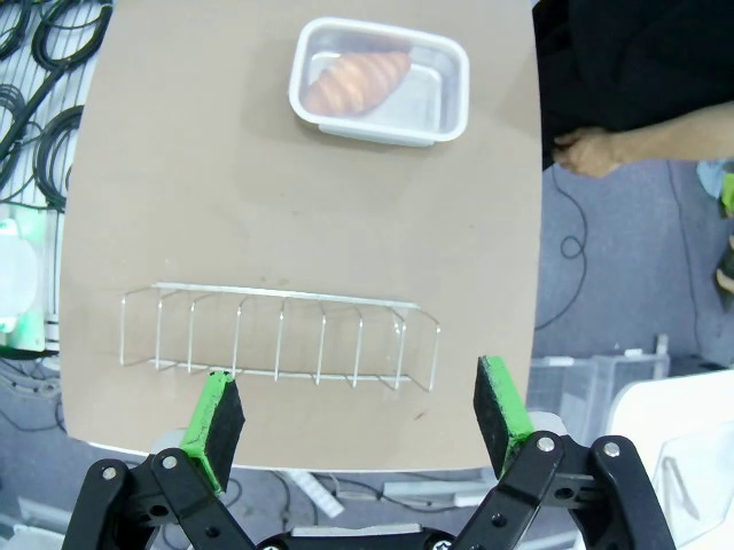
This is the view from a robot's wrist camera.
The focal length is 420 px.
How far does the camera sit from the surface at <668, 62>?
around 37.6 centimetres

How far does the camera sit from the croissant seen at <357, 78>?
around 39.6 centimetres

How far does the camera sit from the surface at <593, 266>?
around 156.3 centimetres

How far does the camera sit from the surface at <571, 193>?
around 155.0 centimetres

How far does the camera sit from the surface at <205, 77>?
around 43.9 centimetres

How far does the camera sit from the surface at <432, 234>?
around 48.3 centimetres

